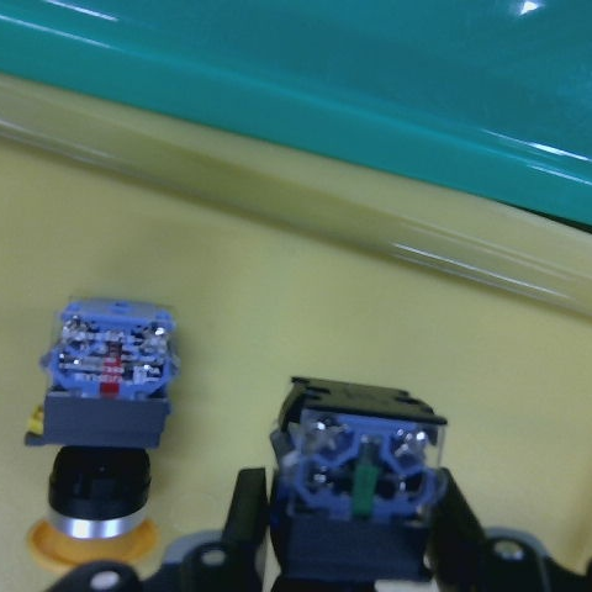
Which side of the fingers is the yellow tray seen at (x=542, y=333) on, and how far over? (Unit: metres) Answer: Right: 0.081 m.
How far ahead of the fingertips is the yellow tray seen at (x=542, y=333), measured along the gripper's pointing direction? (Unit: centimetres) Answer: About 6.6 cm.
